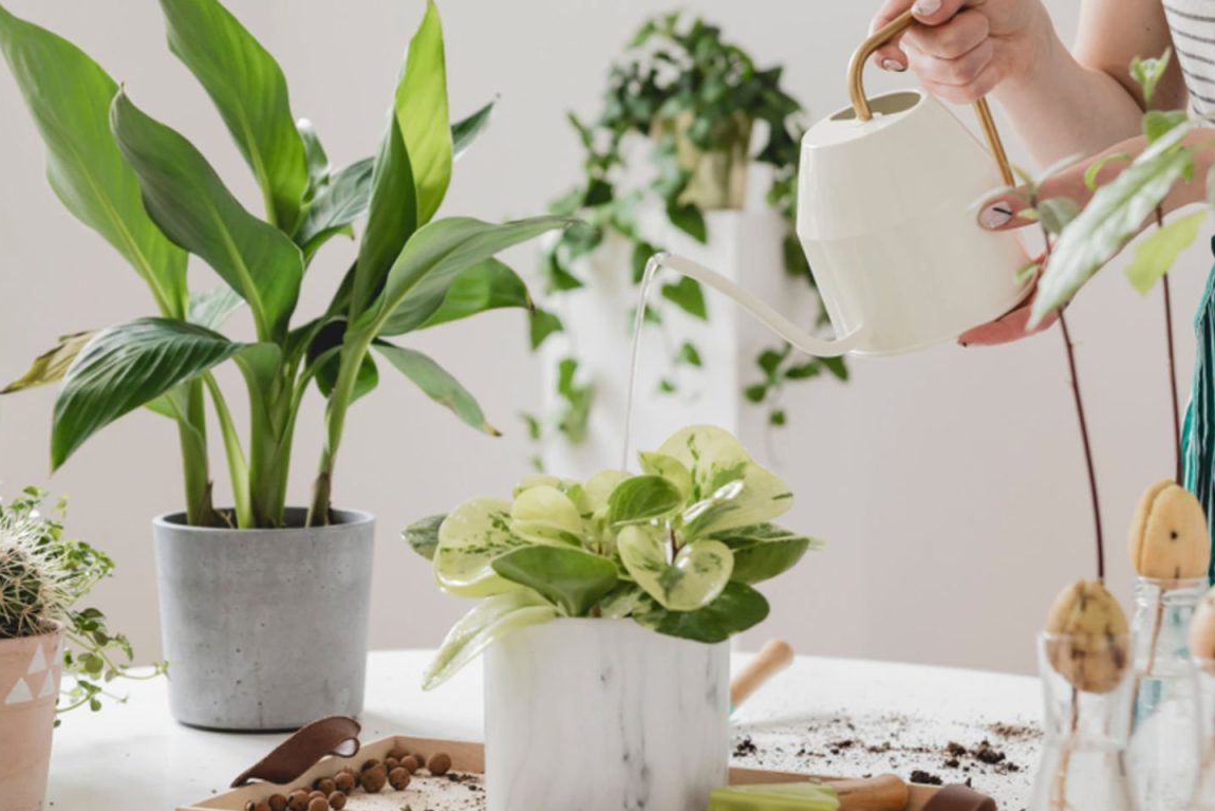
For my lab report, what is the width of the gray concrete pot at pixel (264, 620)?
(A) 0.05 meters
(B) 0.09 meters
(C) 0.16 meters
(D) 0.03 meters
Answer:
(C)
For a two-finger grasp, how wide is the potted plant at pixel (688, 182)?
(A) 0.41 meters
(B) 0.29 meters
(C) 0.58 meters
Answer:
(B)
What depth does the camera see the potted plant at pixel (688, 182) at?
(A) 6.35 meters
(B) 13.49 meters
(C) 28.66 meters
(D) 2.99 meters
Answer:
(D)
